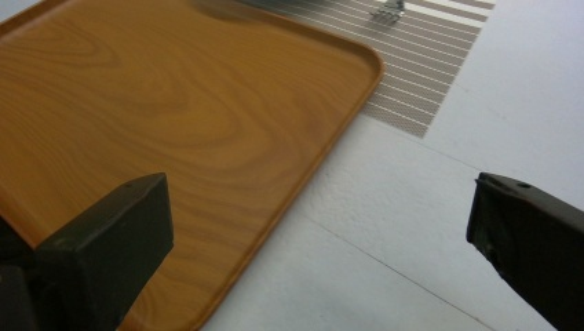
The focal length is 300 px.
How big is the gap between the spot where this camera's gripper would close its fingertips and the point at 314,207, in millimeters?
86

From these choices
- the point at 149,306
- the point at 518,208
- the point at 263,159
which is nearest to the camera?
the point at 518,208

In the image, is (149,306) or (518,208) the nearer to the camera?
(518,208)

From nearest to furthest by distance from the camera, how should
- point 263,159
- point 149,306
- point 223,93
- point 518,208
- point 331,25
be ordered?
point 518,208 → point 149,306 → point 263,159 → point 223,93 → point 331,25

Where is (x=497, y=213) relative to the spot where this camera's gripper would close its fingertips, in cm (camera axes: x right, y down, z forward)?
(4.6, 0.6, -3.3)

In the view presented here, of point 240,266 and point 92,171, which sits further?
point 92,171

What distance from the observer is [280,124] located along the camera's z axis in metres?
0.23

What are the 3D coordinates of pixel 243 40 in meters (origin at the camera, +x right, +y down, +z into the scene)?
(-0.046, -0.119, 0.286)

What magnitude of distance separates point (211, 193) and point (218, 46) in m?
0.16

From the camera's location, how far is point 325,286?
170 mm

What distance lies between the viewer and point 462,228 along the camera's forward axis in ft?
0.60

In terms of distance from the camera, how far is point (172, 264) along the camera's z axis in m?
0.18

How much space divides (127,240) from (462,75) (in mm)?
274

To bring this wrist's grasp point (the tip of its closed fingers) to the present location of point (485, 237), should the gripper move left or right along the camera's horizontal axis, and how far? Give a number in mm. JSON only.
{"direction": "right", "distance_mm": 46}

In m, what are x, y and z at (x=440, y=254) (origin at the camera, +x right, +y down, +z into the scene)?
(0.087, 0.053, 0.175)

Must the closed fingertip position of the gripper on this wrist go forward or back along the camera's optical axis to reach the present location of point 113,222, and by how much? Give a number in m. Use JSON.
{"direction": "back", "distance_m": 0.050}

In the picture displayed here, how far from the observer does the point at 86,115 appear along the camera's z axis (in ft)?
0.82

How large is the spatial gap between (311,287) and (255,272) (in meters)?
0.03

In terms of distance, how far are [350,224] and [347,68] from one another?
0.14 m

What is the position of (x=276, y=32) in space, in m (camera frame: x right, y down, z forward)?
(-0.015, -0.128, 0.288)

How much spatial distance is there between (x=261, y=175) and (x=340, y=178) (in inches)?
2.16

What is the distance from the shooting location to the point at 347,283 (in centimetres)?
17.0

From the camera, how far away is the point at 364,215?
19.0 centimetres

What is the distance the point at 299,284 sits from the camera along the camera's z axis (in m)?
0.17

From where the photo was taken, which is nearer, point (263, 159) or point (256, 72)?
point (263, 159)

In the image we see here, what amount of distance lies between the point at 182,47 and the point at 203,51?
0.02 m

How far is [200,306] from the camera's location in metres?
0.17
